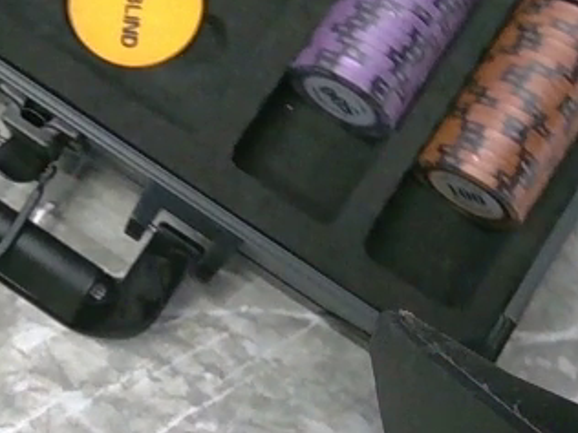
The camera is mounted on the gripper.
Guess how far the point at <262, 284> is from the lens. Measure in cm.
30.9
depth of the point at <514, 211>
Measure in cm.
26.2
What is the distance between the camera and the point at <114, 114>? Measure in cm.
25.3
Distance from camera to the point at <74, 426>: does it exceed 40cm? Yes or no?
no
